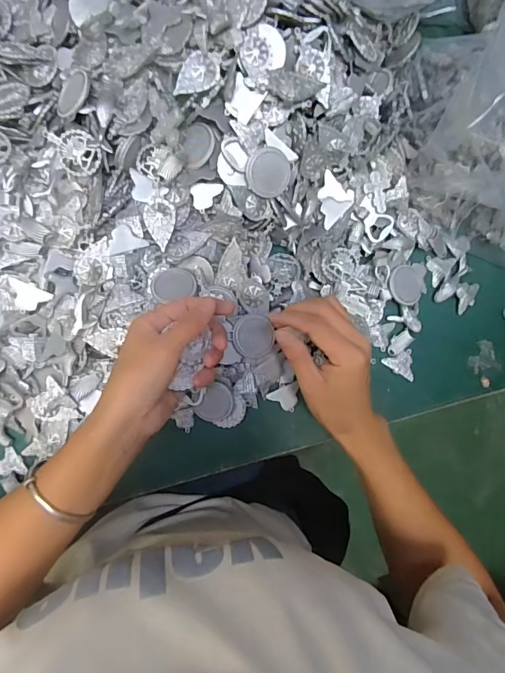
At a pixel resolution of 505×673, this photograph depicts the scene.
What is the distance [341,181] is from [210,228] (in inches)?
5.42

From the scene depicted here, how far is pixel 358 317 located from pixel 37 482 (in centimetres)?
30.3

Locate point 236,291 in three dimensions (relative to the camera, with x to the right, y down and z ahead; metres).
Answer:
(-0.015, -0.041, 0.393)

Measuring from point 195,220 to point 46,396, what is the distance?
0.681 ft

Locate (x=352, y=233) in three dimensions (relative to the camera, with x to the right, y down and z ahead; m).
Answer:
(0.098, -0.101, 0.415)

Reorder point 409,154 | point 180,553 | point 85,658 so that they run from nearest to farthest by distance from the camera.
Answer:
point 85,658 < point 180,553 < point 409,154

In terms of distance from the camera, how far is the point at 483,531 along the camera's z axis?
1213 mm

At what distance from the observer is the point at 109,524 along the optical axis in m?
0.47

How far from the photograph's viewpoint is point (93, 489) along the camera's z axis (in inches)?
11.93

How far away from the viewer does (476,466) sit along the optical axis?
119.2 cm

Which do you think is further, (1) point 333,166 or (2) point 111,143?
(1) point 333,166

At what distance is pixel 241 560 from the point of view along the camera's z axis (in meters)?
0.27

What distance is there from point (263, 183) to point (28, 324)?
238mm

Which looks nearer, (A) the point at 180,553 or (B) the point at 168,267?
(A) the point at 180,553

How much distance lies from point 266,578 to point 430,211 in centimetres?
36.1

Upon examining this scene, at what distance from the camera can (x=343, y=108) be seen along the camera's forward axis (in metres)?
0.37

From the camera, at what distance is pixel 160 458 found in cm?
40.4

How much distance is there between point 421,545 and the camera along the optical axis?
373mm

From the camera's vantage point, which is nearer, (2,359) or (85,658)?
(85,658)

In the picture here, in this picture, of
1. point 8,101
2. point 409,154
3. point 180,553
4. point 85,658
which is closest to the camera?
point 85,658

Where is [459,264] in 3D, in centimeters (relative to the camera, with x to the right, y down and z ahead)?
(20.9, -7.3, 43.0)

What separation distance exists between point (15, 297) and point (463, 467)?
1215 millimetres

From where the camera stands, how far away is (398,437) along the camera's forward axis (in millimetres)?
1158
